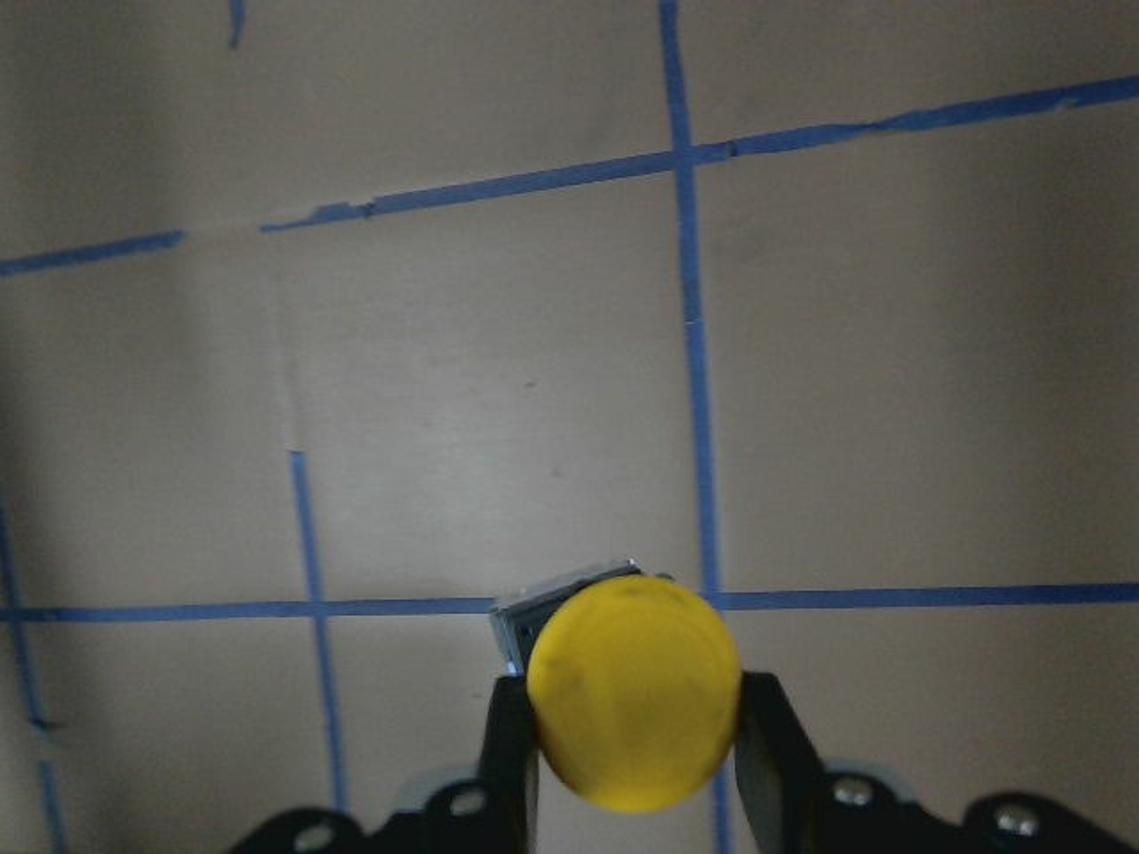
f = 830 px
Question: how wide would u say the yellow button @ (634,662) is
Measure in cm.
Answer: 3.7

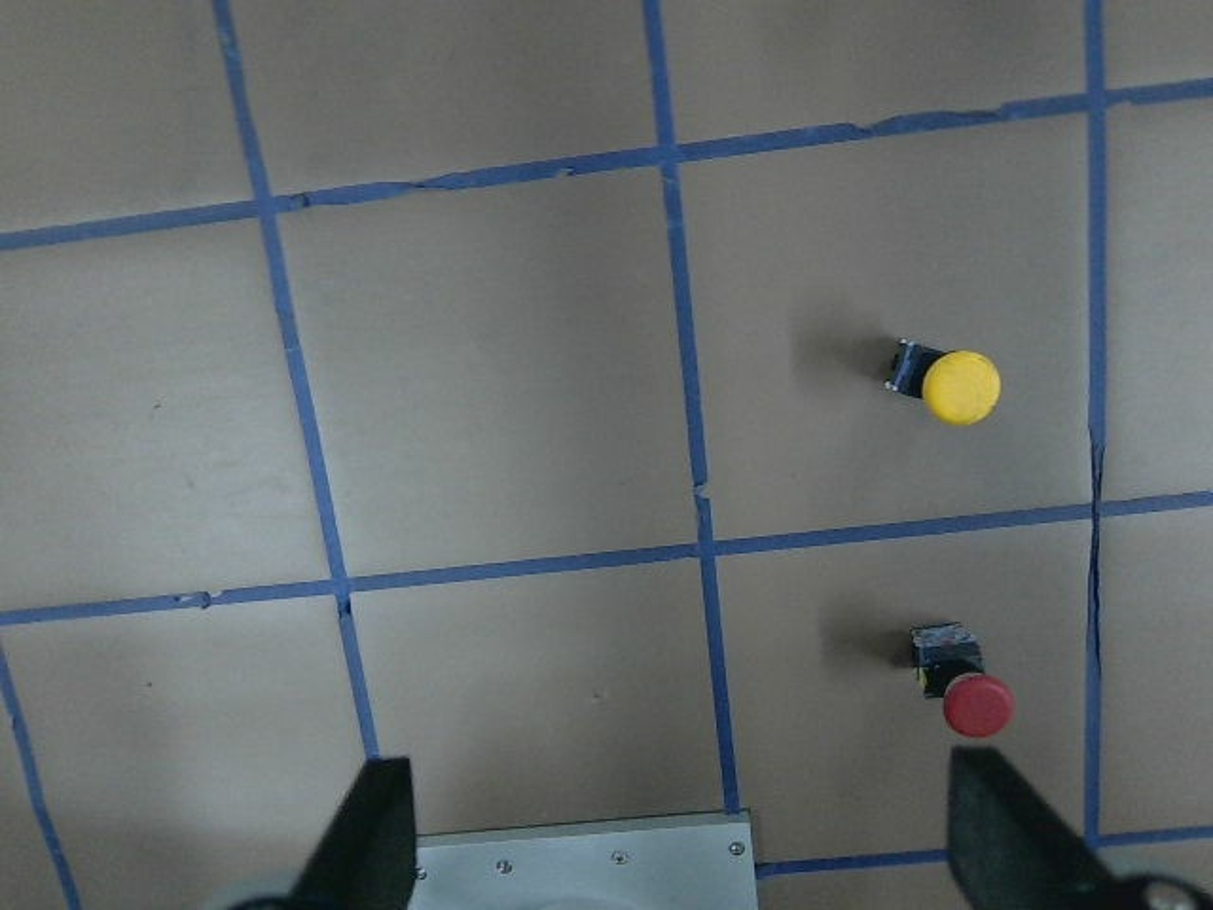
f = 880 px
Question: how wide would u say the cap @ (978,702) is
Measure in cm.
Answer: 3.7

